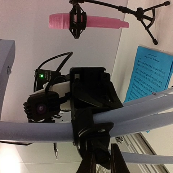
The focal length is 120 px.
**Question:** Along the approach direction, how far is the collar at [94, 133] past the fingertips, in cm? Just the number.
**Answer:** 0.8

